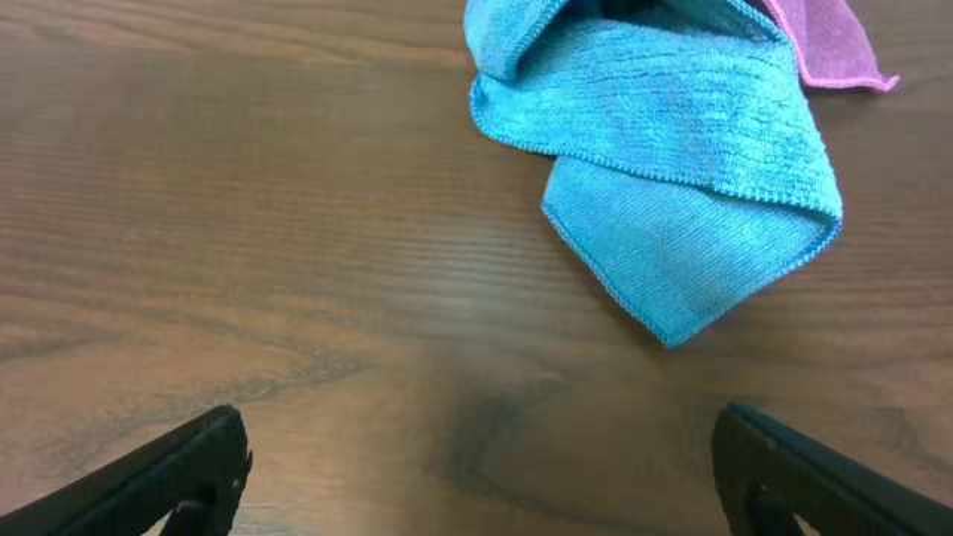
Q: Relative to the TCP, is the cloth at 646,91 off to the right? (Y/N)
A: Y.
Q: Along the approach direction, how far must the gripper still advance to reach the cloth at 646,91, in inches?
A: Approx. 5.8 in.
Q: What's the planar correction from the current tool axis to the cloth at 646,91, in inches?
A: Right by 2.9 in; up by 2.1 in.
